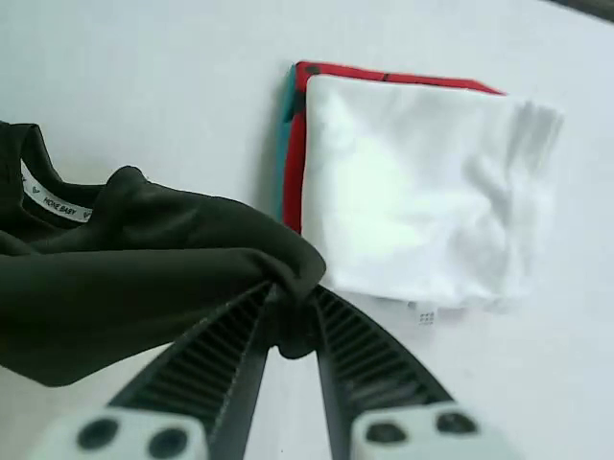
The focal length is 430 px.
Distance of the red shirt at (x=296, y=163) from camera < 41 cm?
yes
Let me know whether the white shirt at (x=422, y=193) is farther from the camera than 10 cm.
yes
For this image, determine the depth of the small white label at (x=54, y=204). (in cm) A rough figure will do.
23 cm
Tell me the distance from the camera to the surface at (x=148, y=71). (in cm) A rough figure will do.
29 cm
How far away from the viewer does the surface at (x=507, y=263) sit? (in cm) A rough figure will do.
25 cm
how much further is the surface at (x=554, y=326) than the surface at (x=207, y=355) from the cam
(in cm) A rough figure will do.
23 cm
